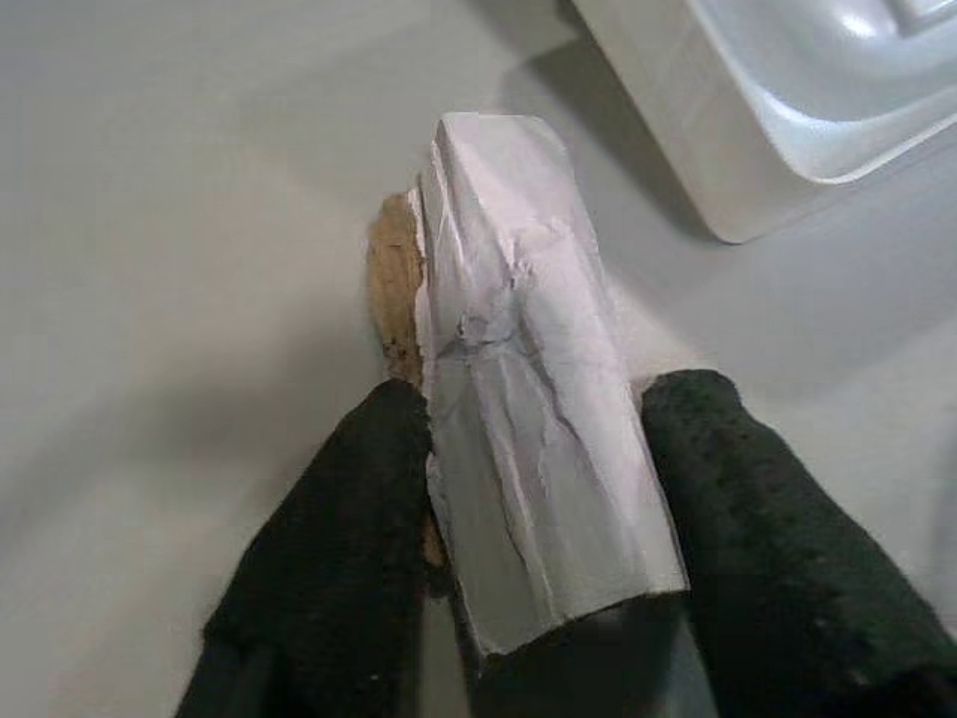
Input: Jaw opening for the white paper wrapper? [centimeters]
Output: 3.1 centimetres
